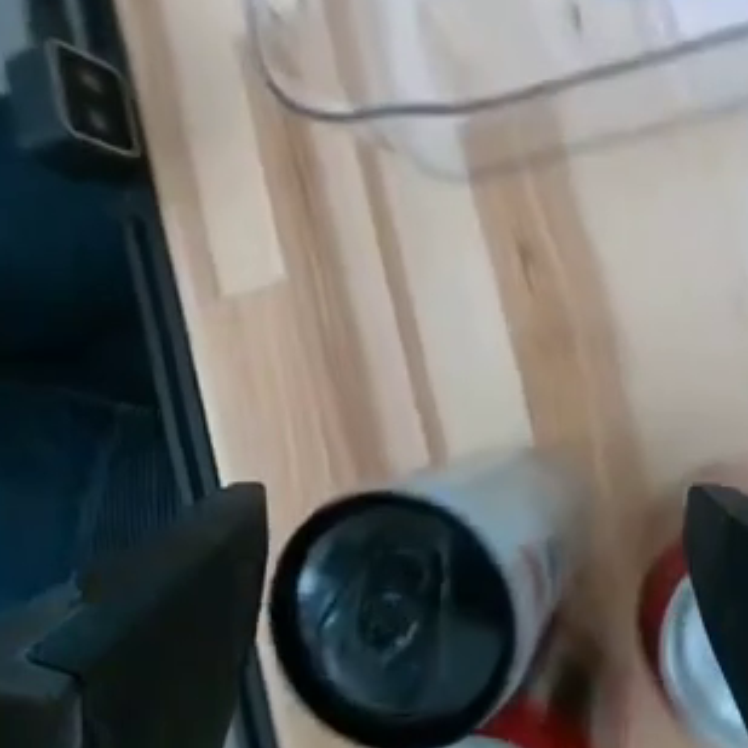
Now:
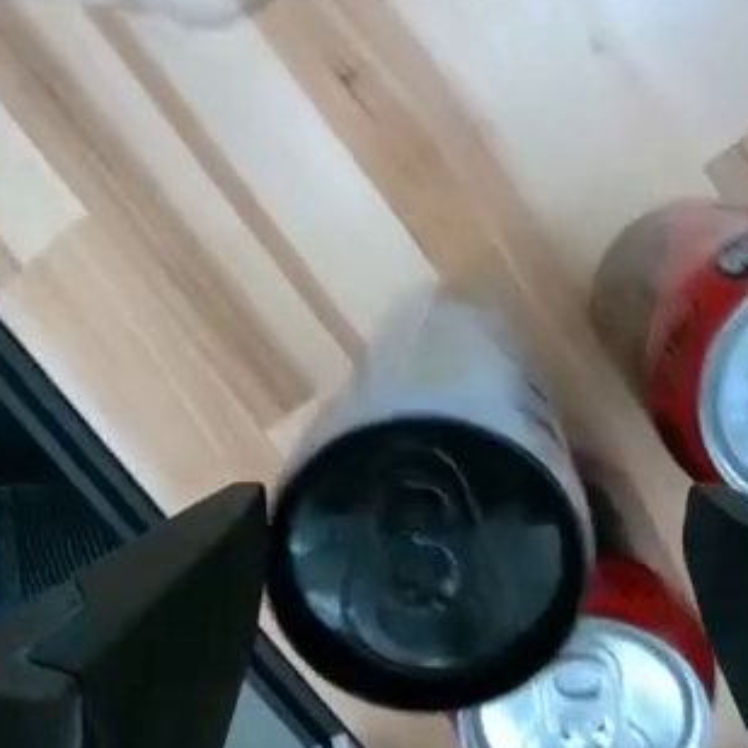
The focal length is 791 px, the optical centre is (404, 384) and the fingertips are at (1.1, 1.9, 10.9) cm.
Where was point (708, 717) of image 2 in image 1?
out of view
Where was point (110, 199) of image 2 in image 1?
[306, 273]
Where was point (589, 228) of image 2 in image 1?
[677, 454]
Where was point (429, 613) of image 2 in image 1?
[378, 657]
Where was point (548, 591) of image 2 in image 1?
[476, 689]
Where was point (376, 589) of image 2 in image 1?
[346, 624]
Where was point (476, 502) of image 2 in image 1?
[448, 590]
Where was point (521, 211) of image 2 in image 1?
[624, 417]
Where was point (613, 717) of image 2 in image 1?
out of view
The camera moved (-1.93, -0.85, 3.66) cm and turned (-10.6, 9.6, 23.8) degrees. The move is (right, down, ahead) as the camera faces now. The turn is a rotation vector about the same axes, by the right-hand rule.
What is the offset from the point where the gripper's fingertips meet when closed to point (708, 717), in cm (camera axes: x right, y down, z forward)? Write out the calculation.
In image 1: out of view, so can't triangulate
Estimated depth ~ 17.3 cm
Right of the camera = (x - centre x) * depth / focal length = (708 - 404) * 17.3 / 791 = 6.6 cm
Down from the camera = (y - centre y) * depth / focal length = (717 - 384) * 17.3 / 791 = 7.3 cm
From the fingertips = (right, down, depth) - fingertips = (6.6, 7.3, 17.3) - (1.1, 1.9, 10.9) = (5.5, 5.4, 6.4) cm
Between the fingers? no
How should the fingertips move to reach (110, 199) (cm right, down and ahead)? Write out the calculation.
In image 1: (306, 273)
Lens distortion: small, but there's too little parallax to triangulate reliably
Estimated depth ~ 27.9 cm
Right of the camera ~ -10.5 cm
Down from the camera ~ -6.6 cm
From the fingertips = (right, down, depth) - fingertips = (-10.5, -6.6, 27.9) - (1.1, 1.9, 10.9) = (-11.6, -8.5, 17.0) cm
Between the fingers? no
